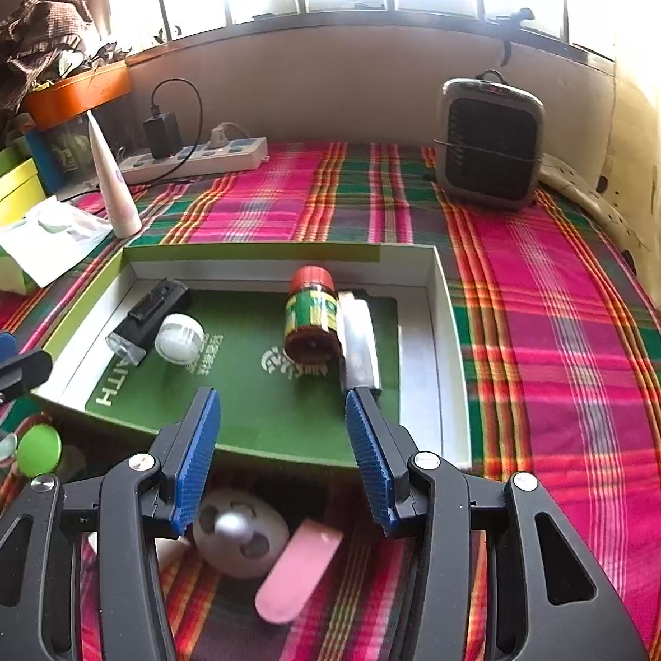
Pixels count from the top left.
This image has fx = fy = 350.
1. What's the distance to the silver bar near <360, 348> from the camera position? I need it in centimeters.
18.8 centimeters
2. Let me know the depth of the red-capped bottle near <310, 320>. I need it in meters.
0.181 meters
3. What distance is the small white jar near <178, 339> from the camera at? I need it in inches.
7.7 inches
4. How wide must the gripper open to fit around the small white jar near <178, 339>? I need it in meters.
0.029 meters
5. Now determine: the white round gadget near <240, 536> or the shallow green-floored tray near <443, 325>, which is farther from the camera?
The shallow green-floored tray
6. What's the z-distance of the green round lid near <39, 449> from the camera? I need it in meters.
0.140 meters
